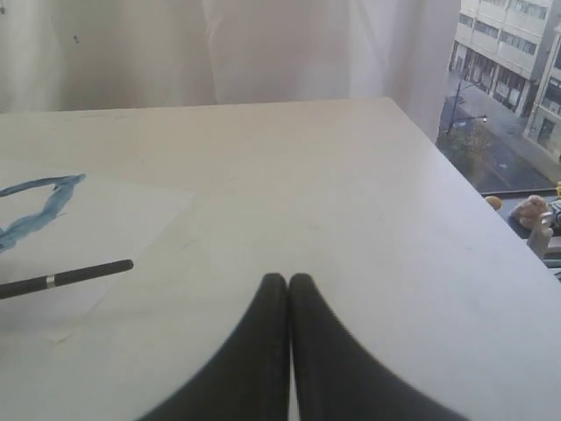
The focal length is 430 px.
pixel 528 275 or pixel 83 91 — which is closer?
pixel 528 275

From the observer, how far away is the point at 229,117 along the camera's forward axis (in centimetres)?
68.1

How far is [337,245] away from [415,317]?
0.10 m

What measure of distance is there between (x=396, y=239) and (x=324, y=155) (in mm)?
185

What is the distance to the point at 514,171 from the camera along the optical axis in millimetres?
2000

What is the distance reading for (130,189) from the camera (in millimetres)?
497

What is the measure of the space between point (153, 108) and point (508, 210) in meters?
1.39

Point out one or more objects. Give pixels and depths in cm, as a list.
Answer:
- triangle (39, 206): 47.3 cm

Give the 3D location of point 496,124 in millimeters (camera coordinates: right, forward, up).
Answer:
(1197, 2410, 368)

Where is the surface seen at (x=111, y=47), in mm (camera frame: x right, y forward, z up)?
(-285, 738, 244)

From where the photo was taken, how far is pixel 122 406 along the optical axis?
0.27 metres

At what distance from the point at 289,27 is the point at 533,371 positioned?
0.61 m

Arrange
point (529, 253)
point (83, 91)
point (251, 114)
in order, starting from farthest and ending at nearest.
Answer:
point (83, 91) → point (251, 114) → point (529, 253)

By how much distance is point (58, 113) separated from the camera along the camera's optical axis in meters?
0.70

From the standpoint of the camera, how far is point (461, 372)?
289 millimetres

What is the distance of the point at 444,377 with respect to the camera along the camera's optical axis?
28.5 cm

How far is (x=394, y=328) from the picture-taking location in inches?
12.62
